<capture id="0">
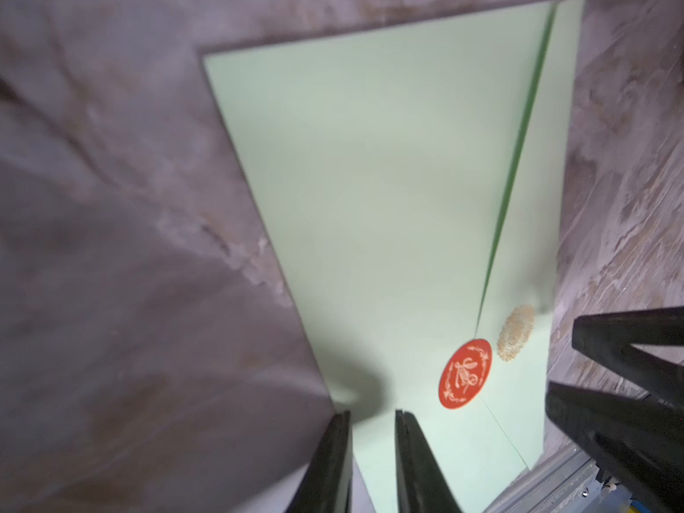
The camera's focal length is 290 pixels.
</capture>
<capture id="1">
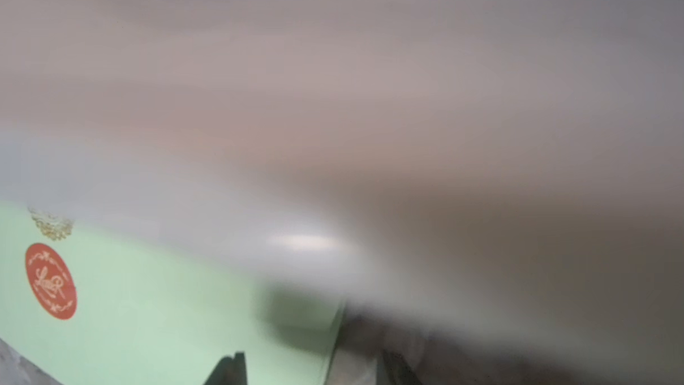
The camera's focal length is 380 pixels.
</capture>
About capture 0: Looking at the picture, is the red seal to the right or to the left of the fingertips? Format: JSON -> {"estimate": "right"}
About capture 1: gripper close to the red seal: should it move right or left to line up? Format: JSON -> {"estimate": "left"}
